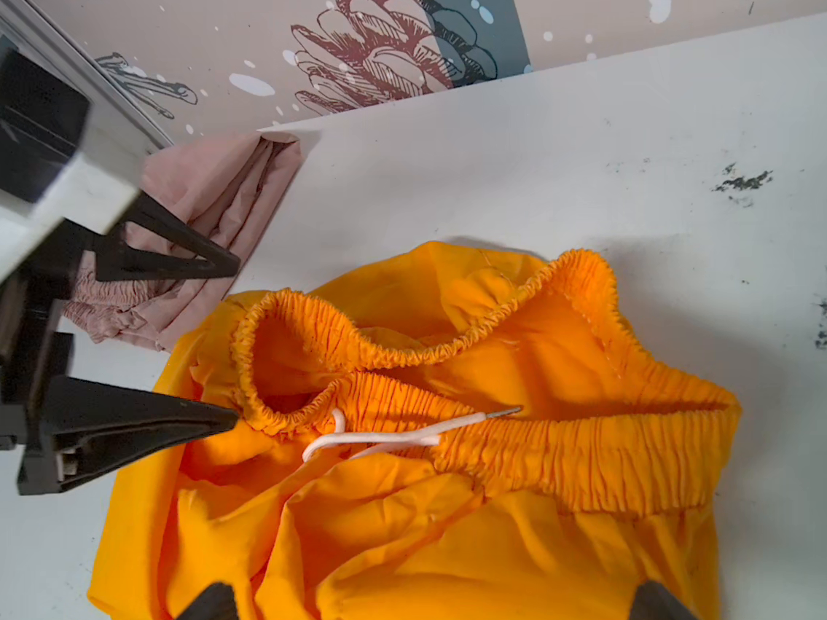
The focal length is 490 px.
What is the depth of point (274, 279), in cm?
47.4
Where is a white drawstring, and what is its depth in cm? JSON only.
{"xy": [424, 436], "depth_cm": 25.0}
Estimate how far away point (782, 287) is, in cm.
25.8
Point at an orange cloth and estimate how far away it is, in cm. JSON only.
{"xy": [433, 576], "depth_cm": 18.9}
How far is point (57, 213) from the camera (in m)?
0.168
